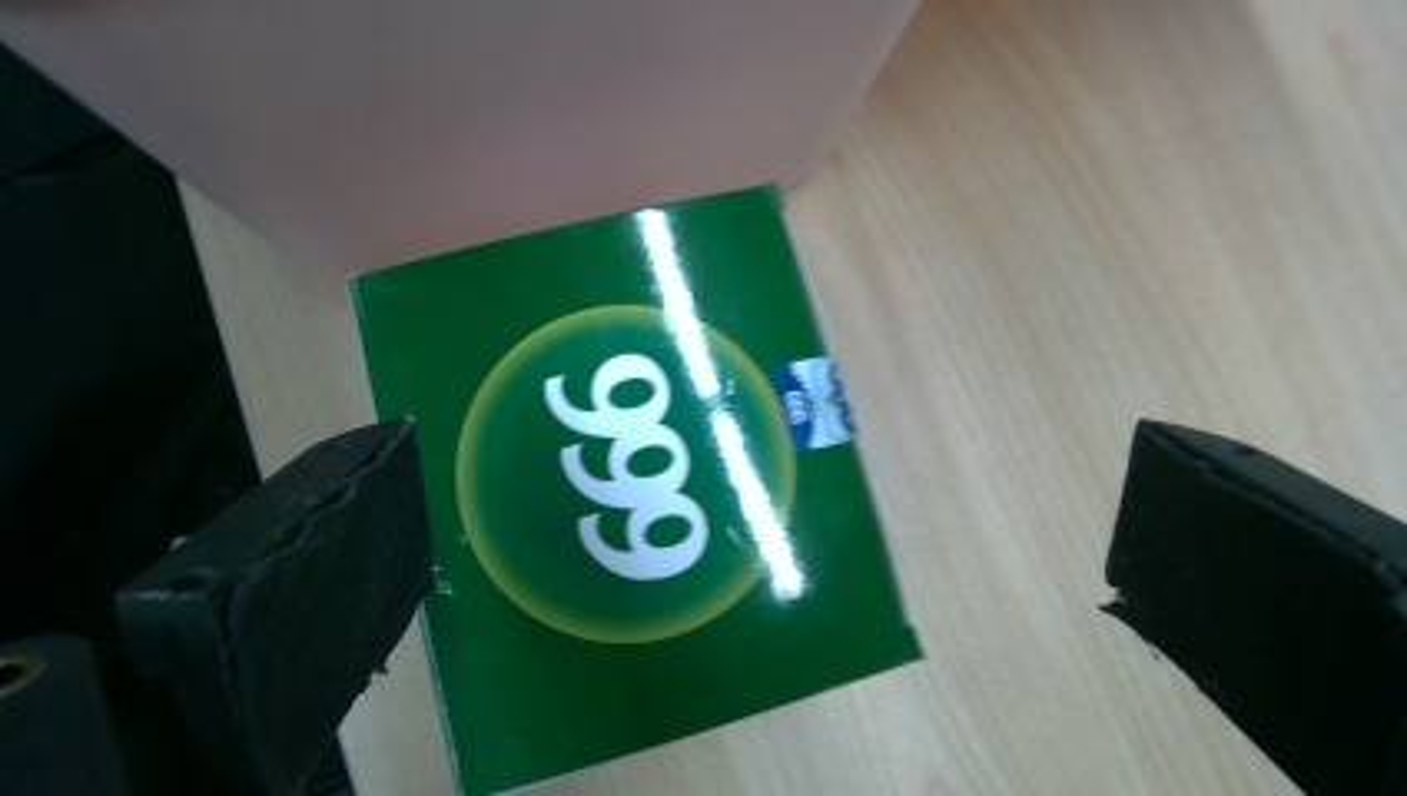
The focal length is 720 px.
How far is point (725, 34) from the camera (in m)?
0.124
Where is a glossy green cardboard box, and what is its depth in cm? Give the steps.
Location: (665, 595)
Endpoints: (563, 230), (693, 731)
Apparent span = sqrt((693 - 563)^2 + (731 - 230)^2) = 518 px
Actual span ≈ 8.5 cm
Distance = focal length * actual span / apparent span = 720 * 8.5 / 518 = 11.8 cm
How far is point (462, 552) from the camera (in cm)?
11.5
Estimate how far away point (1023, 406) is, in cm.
20.8
